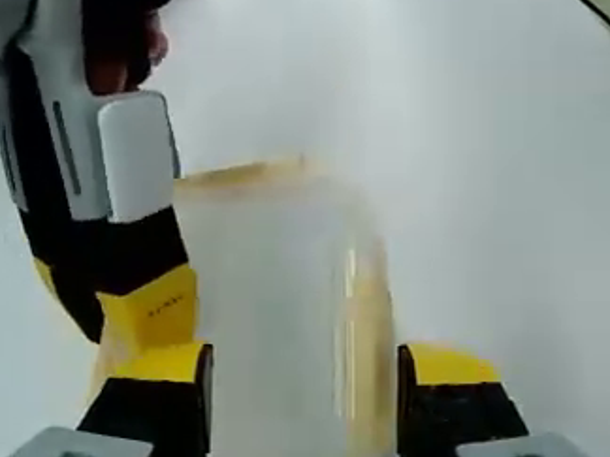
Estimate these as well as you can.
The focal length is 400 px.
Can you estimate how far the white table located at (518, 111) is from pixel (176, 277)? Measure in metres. The 3D distance between pixel (176, 277) and the white table located at (518, 111) comes to 0.223 m.
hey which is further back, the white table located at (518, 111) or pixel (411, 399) Measured from the camera, the farther of the white table located at (518, 111) and pixel (411, 399) is the white table located at (518, 111).
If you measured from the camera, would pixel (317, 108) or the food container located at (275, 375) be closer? Depth-wise, of pixel (317, 108) and the food container located at (275, 375), the nearer is the food container located at (275, 375).
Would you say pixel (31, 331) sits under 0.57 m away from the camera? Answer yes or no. Yes
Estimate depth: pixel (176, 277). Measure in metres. Looking through the camera, pixel (176, 277) is about 0.117 m away.
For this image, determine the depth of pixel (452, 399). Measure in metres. From the viewpoint of this photo, pixel (452, 399) is 0.077 m away.
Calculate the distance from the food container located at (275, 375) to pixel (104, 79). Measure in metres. The food container located at (275, 375) and pixel (104, 79) sit about 0.162 m from each other.
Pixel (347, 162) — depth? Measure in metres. Measured from the camera, pixel (347, 162) is 0.248 m away.
